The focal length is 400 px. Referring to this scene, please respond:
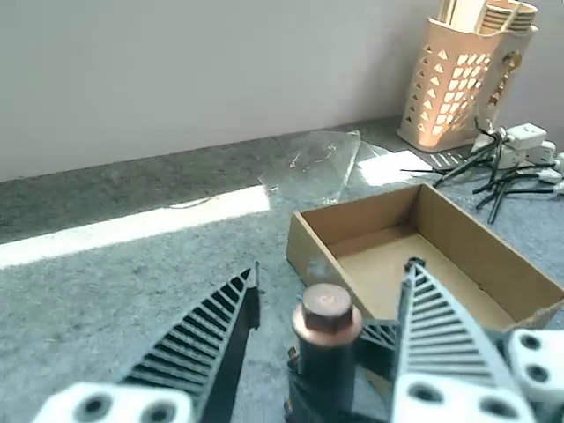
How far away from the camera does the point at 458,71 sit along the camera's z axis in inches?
20.25

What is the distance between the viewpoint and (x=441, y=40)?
1.681 feet

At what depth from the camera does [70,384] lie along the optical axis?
248 millimetres

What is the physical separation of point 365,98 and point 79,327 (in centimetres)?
50.2

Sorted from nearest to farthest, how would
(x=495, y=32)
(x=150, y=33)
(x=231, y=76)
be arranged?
1. (x=150, y=33)
2. (x=231, y=76)
3. (x=495, y=32)

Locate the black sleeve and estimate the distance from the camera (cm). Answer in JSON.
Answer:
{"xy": [327, 380], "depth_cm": 12.2}

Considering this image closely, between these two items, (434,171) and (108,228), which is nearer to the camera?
(108,228)

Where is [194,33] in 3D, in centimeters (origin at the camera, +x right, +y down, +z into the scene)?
(-9.5, -19.1, 42.7)

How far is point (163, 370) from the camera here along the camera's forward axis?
85 mm

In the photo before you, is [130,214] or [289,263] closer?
[289,263]

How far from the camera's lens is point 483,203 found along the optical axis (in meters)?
0.480

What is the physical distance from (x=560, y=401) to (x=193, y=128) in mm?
455

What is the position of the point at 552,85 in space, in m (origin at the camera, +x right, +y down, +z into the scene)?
(0.587, -0.273, 0.865)

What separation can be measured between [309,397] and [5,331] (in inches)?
9.91

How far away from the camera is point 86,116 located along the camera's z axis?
0.418m

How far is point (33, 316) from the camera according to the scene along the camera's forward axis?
28.5 cm

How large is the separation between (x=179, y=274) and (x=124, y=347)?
2.96 inches

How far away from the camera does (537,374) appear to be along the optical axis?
0.359ft
